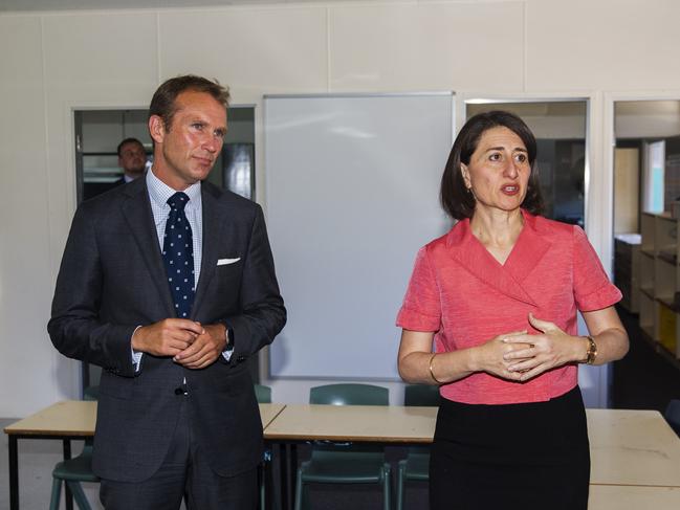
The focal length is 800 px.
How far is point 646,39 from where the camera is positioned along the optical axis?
5848 millimetres

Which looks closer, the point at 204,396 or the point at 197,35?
the point at 204,396

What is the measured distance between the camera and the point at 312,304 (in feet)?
20.1

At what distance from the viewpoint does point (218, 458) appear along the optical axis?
2.26 m

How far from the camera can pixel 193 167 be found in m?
2.34

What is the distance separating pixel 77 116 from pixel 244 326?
484 cm

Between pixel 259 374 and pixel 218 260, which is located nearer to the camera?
pixel 218 260

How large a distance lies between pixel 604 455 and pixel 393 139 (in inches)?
132

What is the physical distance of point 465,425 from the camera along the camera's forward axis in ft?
6.59

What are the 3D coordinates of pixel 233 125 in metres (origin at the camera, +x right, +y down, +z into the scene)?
(-1.26, -1.53, 9.40)

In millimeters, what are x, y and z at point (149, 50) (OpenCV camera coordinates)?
(-1506, -1614, 6293)

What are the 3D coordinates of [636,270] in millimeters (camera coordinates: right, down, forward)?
(4082, 216, 10969)

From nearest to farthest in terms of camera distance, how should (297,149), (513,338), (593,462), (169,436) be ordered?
(513,338), (169,436), (593,462), (297,149)

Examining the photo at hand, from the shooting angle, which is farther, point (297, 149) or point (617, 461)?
point (297, 149)

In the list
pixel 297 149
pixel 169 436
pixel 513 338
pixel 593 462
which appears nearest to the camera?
pixel 513 338

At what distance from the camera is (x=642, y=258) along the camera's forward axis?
10164 millimetres

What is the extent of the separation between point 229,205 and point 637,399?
222 inches

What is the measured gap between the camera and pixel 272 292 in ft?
8.25

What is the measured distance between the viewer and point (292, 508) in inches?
167

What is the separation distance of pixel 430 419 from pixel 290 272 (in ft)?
8.21

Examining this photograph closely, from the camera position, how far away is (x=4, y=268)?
6652 millimetres

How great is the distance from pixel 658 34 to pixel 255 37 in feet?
9.86

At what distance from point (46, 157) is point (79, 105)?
0.52 meters
